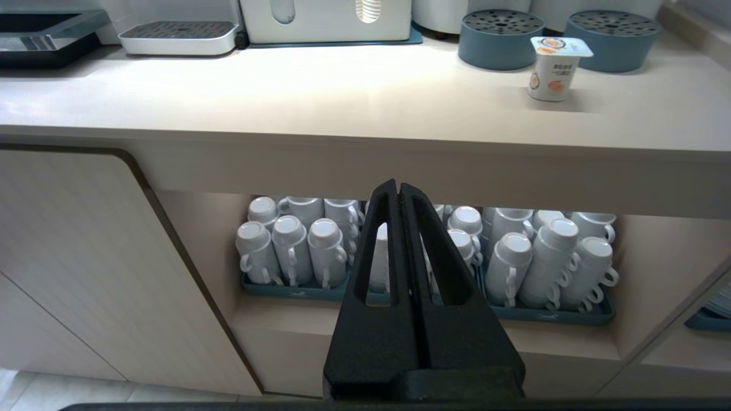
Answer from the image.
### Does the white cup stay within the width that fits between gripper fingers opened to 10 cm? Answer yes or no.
yes

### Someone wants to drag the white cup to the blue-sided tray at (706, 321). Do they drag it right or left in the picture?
right

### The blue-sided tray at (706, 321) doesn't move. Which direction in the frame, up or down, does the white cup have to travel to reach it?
down

